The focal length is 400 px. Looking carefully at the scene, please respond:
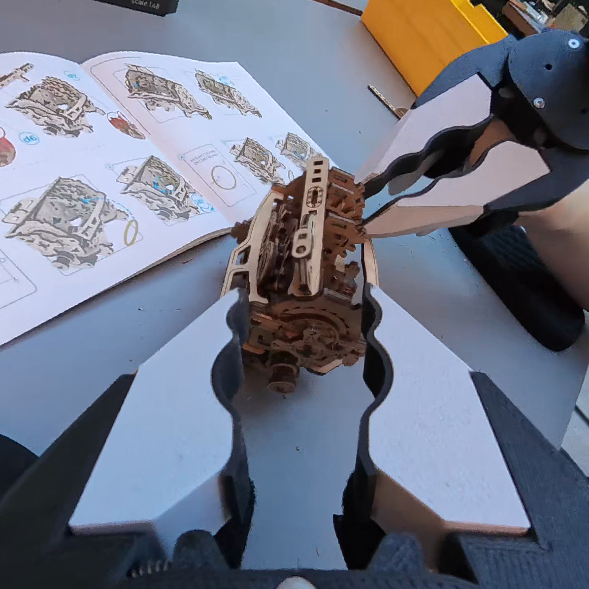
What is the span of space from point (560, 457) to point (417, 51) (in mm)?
643

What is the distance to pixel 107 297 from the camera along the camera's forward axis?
0.184 metres

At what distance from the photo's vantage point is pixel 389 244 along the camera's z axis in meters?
0.332

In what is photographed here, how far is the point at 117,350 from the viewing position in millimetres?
172

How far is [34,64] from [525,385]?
1.296 ft

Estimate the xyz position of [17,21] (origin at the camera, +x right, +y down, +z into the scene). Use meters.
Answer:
(-0.166, -0.163, 0.260)

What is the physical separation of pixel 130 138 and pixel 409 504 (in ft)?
0.795

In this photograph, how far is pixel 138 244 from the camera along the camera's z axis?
0.656 feet

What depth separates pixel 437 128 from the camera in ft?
0.690

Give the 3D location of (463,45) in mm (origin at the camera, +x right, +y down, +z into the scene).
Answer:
(215, -313, 523)

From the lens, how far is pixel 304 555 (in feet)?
0.521

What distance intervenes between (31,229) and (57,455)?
14.0 centimetres

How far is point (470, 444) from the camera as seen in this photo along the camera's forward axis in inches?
2.83

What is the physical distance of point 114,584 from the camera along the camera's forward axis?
0.053 metres

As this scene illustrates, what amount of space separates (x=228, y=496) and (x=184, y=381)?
2.9 cm

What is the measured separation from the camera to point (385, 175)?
0.667ft

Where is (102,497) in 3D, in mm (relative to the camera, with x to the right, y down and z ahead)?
(-32, 34, 65)
